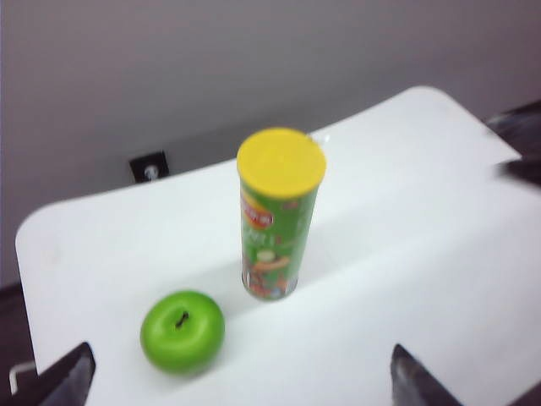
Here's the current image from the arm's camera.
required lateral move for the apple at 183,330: Left.
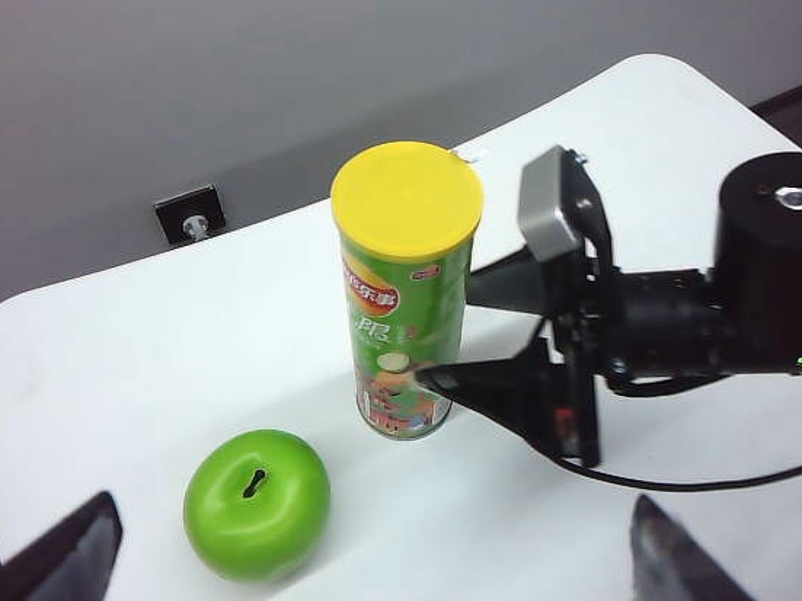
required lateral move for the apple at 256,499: Left.
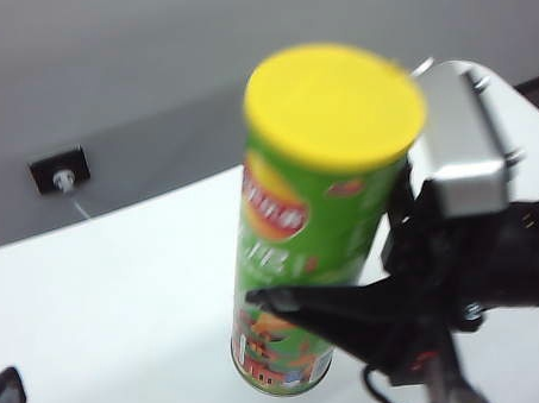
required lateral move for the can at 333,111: Right.
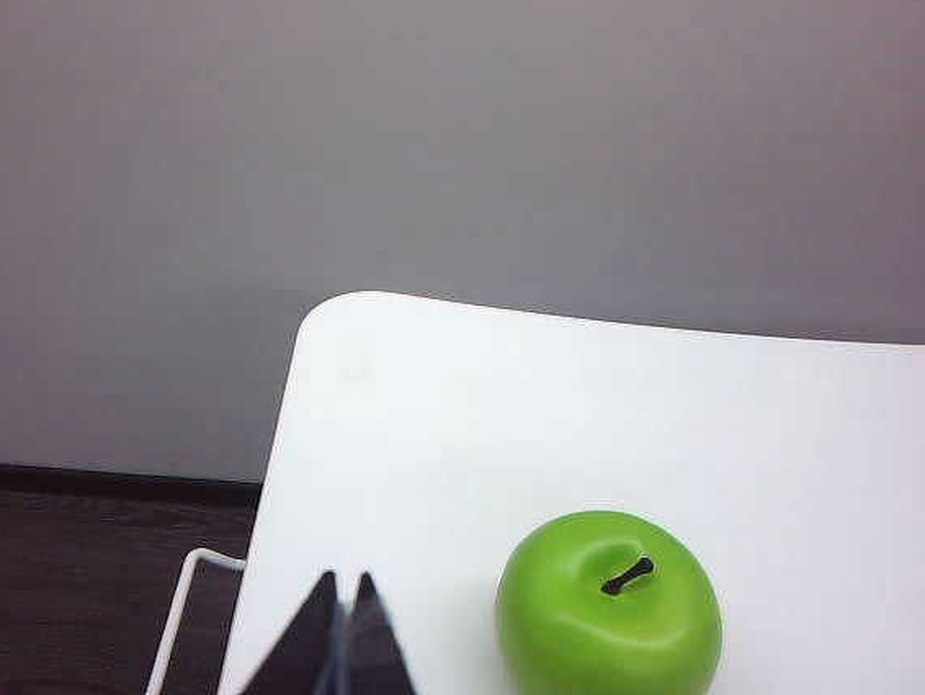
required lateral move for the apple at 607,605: Right.
